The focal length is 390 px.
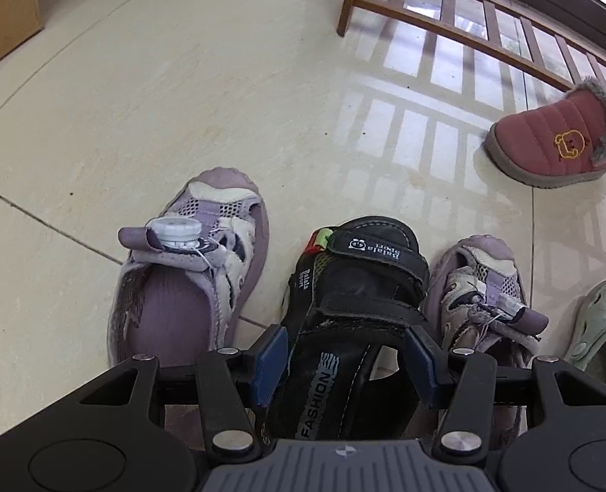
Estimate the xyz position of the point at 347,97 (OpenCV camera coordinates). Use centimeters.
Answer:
(4.3, -15.4, 38.2)

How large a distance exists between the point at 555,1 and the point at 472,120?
1.944 feet

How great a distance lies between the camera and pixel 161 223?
0.608 ft

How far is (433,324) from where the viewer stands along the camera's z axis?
24.6 centimetres

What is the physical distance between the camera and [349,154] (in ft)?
1.12

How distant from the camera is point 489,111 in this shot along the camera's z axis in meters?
0.41

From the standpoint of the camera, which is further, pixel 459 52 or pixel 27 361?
pixel 459 52

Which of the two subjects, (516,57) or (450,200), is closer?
(450,200)

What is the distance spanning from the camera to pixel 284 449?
0.06 m

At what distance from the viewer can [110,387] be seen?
8.1cm

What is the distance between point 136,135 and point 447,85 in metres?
0.35

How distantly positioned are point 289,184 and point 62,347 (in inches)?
8.67

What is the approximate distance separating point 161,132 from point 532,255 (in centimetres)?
36.0

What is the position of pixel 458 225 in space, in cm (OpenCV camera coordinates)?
(13.4, -1.8, 31.7)

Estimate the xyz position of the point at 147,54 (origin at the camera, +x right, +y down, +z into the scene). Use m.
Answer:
(-0.190, -0.222, 0.393)

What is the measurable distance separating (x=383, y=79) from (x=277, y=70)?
119 millimetres

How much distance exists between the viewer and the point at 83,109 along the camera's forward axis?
341 mm

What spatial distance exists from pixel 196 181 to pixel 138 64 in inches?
8.99

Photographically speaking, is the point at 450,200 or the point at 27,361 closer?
the point at 27,361

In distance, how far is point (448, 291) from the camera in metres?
0.25

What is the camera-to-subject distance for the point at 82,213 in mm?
284

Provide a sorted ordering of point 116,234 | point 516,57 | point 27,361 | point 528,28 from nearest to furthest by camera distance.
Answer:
1. point 27,361
2. point 116,234
3. point 516,57
4. point 528,28

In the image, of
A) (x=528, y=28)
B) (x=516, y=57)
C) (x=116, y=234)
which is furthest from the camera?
(x=528, y=28)
